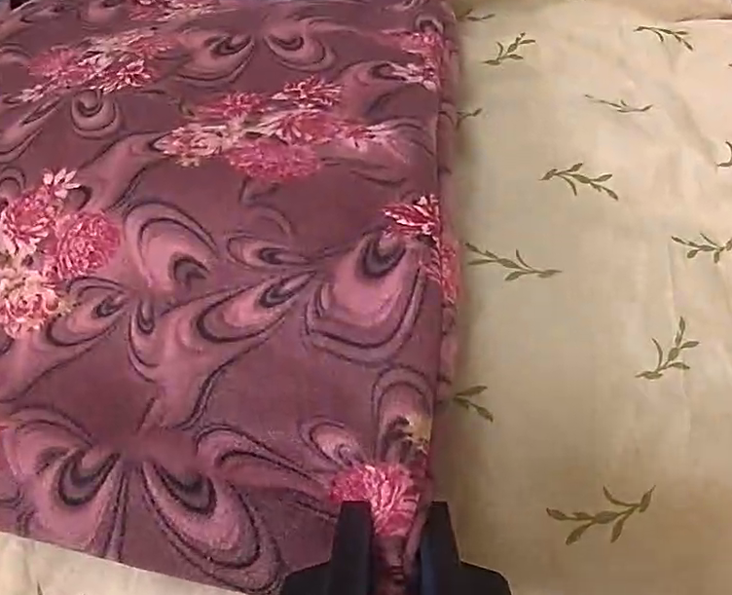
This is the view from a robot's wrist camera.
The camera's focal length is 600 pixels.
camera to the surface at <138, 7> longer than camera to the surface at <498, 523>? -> yes
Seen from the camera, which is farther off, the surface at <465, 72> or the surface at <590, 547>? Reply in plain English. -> The surface at <465, 72>, I'd say.
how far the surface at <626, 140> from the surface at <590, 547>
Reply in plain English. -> 142 mm or so.
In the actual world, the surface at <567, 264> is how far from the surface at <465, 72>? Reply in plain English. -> It comes to 99 mm.
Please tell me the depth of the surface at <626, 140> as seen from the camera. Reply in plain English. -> Its depth is about 195 mm.
